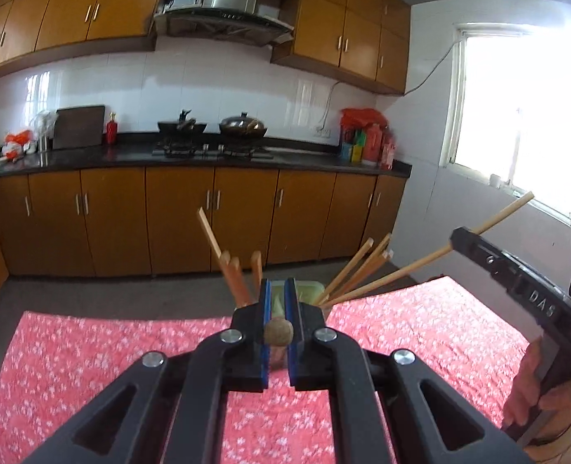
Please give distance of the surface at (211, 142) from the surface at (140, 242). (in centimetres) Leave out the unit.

74.7

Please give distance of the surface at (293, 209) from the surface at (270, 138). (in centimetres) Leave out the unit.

67.1

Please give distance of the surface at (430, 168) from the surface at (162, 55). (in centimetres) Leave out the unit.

212.9

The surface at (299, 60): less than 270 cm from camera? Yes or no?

Yes

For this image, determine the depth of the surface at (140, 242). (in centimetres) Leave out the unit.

125.6

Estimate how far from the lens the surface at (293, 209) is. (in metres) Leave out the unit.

1.584

